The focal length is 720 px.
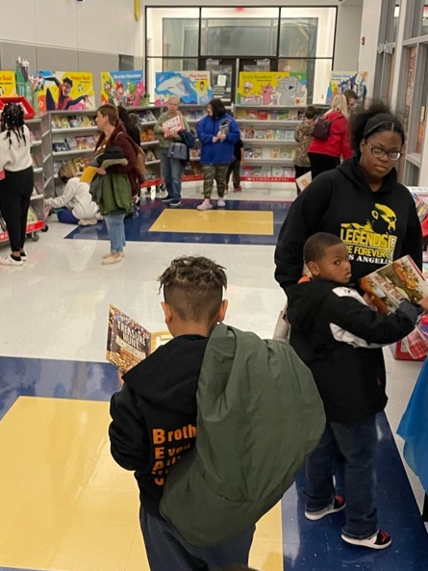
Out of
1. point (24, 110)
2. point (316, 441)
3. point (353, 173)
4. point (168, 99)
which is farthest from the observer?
point (168, 99)

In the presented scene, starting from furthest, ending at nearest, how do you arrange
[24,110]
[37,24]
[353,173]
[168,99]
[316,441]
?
1. [168,99]
2. [37,24]
3. [24,110]
4. [353,173]
5. [316,441]

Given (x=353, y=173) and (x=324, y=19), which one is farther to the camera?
(x=324, y=19)

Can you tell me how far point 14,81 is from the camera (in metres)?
7.67

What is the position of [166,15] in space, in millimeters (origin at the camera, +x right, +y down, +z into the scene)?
(-1006, -5695, 15335)

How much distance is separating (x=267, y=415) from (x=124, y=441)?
1.10 ft

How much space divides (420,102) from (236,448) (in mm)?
6392

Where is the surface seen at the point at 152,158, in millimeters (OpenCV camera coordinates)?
(-960, -1967, 11176)

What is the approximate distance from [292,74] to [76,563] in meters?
10.9

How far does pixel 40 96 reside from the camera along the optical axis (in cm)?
862

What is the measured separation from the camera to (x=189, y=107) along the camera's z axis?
1201cm

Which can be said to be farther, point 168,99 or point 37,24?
point 168,99

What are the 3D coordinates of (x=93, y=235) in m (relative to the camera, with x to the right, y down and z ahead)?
(-1.39, -0.58, 8.26)

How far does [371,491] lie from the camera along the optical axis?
281 centimetres

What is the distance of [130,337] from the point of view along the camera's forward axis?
194cm

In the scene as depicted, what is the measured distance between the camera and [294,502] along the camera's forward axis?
3191 millimetres

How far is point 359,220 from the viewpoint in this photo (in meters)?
2.74

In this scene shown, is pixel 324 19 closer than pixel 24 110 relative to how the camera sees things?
No

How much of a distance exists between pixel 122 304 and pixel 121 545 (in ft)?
9.95

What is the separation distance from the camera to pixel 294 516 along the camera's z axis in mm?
3080

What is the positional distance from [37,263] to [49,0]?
418 centimetres

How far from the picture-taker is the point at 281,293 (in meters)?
6.20

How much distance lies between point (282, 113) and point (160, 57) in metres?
4.23
